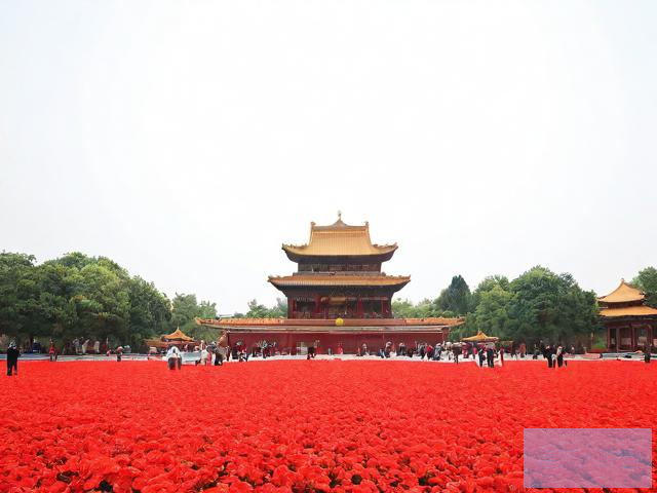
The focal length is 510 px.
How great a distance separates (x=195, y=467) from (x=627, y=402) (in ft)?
30.1

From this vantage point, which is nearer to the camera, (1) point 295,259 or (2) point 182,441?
(2) point 182,441

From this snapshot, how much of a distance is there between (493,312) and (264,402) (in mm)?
48041

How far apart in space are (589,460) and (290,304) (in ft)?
134

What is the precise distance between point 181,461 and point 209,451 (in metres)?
0.32

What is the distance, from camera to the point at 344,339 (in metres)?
40.2

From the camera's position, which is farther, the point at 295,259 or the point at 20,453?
the point at 295,259

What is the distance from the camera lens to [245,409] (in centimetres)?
905

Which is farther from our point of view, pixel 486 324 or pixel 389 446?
pixel 486 324

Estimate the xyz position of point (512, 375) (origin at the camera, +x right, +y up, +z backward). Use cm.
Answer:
(656, -459, -1802)

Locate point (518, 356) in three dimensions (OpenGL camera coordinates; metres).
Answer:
(14.81, -8.58, -39.34)

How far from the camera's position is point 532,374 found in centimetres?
1848

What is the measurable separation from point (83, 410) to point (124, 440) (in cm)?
329

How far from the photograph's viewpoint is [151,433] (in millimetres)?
6418

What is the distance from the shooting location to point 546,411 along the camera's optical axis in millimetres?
8797

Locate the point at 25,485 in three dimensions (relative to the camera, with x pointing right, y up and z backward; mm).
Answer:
(-2560, -2014, -4270)

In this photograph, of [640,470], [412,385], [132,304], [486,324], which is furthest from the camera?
[486,324]

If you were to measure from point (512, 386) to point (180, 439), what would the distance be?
10.3 m

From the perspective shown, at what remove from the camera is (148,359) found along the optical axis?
3366cm

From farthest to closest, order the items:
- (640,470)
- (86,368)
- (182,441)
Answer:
(86,368) → (182,441) → (640,470)

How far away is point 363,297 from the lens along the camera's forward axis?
4462cm

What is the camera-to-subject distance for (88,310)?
38.6 meters

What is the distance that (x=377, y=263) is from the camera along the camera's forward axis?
48.5 meters
